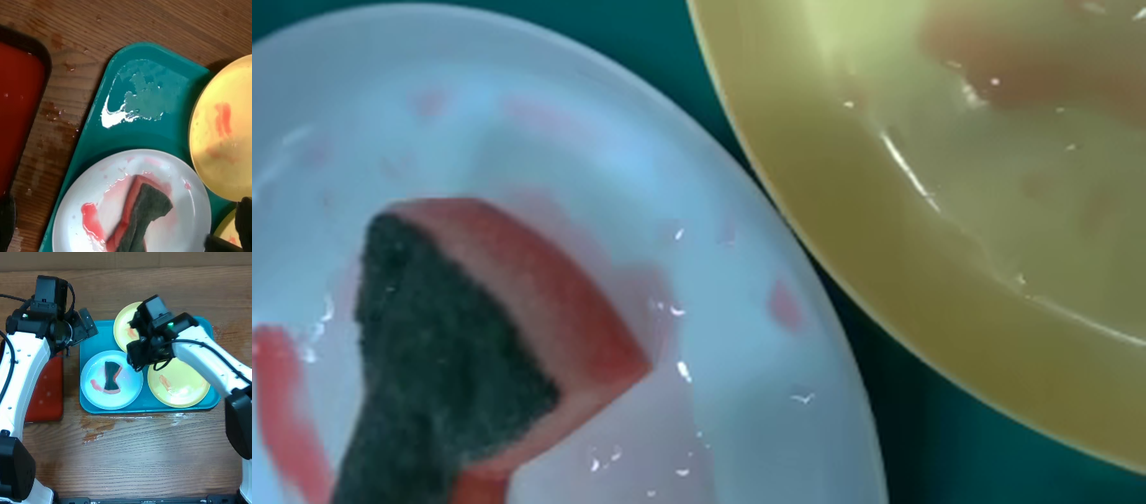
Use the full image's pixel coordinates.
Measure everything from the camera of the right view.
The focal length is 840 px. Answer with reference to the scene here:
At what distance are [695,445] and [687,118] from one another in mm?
61

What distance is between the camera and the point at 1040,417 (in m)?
0.12

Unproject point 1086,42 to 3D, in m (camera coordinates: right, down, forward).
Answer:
(0.059, -0.032, 0.128)

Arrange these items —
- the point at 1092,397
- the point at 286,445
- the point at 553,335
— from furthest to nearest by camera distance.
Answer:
the point at 286,445, the point at 553,335, the point at 1092,397

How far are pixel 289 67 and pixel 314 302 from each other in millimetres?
52

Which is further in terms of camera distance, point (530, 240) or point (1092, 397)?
point (530, 240)

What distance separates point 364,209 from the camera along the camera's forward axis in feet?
0.60

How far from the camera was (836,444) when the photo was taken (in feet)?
0.47

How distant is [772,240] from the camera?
14.4 centimetres

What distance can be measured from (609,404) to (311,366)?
7.7 centimetres

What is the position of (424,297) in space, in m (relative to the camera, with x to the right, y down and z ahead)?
(-0.046, 0.008, 0.143)

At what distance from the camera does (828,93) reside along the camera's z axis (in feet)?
0.45

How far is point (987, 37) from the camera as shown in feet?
0.43

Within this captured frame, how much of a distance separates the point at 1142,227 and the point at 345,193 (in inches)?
6.12

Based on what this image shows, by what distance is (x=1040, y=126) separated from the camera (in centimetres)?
13.1

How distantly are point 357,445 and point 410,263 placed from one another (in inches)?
1.49

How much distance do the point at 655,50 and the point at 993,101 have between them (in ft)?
0.20

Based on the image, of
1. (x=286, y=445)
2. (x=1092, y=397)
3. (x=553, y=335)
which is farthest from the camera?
(x=286, y=445)

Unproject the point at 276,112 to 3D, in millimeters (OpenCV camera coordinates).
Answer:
(-86, -28, 176)

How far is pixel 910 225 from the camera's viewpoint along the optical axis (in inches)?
5.27

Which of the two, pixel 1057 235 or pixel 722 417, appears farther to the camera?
pixel 722 417

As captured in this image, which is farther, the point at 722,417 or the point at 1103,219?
the point at 722,417

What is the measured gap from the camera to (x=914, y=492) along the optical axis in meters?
0.15
